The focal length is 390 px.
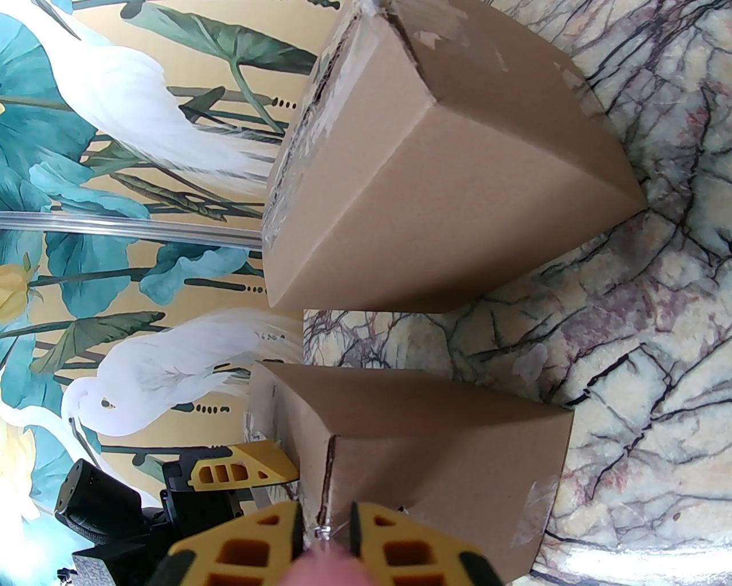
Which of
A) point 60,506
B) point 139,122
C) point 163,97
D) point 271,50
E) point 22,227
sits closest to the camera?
point 60,506

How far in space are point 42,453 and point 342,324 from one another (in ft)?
2.410

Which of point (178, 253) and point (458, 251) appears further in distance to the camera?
point (178, 253)

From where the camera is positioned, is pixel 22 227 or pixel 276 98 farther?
pixel 22 227

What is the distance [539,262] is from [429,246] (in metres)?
0.097

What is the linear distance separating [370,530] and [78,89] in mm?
642

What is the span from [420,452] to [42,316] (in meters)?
0.893

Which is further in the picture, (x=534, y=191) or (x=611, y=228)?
(x=611, y=228)

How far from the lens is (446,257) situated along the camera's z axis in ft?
0.708

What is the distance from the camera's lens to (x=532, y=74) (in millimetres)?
137

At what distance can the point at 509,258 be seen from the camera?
0.222m

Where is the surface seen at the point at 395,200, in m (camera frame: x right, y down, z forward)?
(0.027, -0.040, 0.153)

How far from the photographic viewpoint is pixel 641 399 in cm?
14.9

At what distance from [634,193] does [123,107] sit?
63.8 cm

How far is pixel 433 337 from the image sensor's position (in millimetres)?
365

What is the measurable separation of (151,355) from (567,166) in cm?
82.9

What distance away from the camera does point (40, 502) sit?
0.566 m

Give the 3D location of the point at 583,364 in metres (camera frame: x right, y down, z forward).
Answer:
(0.158, 0.042, 0.196)

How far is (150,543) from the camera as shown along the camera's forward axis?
18.5 cm

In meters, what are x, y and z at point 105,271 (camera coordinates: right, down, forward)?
(-0.523, -0.059, 0.783)

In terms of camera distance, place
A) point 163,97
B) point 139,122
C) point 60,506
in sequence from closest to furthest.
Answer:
point 60,506 < point 163,97 < point 139,122

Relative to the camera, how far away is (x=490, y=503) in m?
0.173

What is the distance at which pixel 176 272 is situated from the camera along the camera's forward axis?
0.845 meters
